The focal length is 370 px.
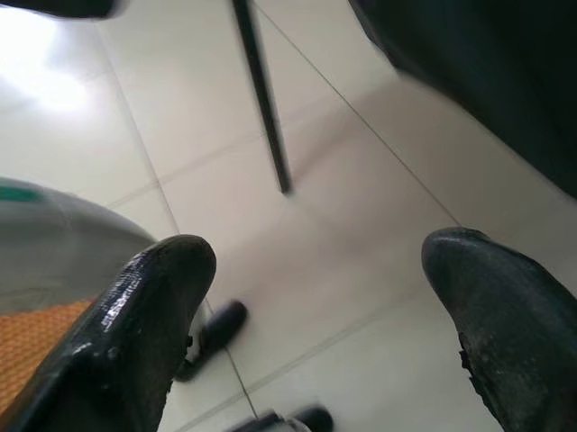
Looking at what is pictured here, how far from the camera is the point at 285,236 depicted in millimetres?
837

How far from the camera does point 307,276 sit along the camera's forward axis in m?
0.809

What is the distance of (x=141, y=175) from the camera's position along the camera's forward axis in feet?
3.011

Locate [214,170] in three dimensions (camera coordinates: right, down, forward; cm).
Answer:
(-18.8, -10.4, 92.3)

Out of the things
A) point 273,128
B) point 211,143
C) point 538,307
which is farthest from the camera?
point 211,143

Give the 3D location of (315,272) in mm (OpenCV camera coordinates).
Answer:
(59, 135, 811)

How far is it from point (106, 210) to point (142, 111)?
767 mm

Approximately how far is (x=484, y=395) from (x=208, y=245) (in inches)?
3.05

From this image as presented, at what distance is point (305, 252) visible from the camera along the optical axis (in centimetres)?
82.4

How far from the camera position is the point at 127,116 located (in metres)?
1.049

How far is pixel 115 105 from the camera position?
1.082m

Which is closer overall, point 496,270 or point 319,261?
point 496,270

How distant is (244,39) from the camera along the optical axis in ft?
1.612

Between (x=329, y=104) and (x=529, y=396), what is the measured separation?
1.002 metres

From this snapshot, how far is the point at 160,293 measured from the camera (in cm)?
7.3

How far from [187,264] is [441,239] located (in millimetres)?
65

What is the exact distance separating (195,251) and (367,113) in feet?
3.115

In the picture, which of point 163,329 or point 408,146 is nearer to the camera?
point 163,329

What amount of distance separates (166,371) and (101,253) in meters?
0.316

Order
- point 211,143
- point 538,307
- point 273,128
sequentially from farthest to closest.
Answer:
point 211,143
point 273,128
point 538,307

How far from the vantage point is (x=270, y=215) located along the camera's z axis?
2.808 ft

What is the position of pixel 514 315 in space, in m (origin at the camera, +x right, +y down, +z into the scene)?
(0.043, 0.020, 0.069)
